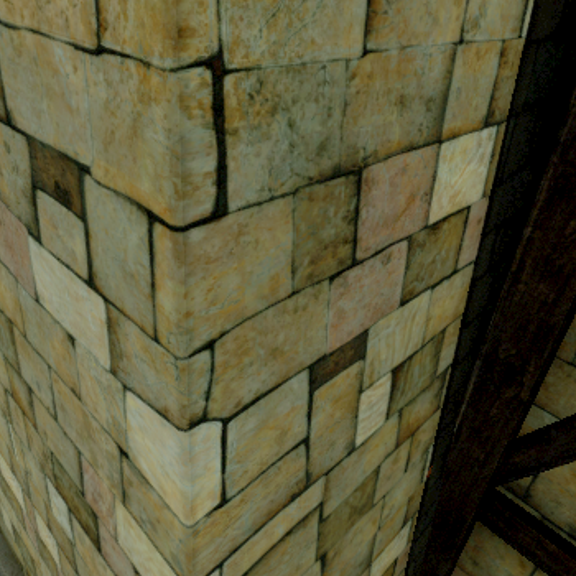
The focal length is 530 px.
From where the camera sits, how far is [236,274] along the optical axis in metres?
1.48

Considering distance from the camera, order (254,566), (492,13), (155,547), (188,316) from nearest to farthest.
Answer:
(188,316) → (492,13) → (155,547) → (254,566)

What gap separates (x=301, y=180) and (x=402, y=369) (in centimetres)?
145

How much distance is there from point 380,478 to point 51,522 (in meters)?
2.16

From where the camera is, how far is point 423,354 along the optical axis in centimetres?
280

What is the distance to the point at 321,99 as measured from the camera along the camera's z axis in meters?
1.44

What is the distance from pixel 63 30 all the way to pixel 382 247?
128cm

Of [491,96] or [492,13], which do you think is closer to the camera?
[492,13]

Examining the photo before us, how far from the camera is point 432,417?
3.33 metres

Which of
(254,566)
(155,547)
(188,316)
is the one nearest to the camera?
(188,316)

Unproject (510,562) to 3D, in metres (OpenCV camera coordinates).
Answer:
(1.71, 2.09, 4.17)

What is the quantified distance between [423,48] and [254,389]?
1.26 m

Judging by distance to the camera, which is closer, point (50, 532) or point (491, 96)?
point (491, 96)

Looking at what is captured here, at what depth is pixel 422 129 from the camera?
6.19ft

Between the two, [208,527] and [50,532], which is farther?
[50,532]

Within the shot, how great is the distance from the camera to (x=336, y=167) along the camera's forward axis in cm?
161

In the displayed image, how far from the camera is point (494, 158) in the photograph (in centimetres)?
246

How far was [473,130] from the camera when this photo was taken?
2.19 metres

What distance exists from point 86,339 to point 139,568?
1146 millimetres

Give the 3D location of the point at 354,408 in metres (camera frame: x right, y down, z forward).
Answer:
(0.30, 0.55, 2.44)

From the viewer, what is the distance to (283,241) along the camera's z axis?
158 cm

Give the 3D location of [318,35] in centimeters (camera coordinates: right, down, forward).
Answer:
(8, -66, 134)

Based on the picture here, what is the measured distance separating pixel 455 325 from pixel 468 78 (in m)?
1.43
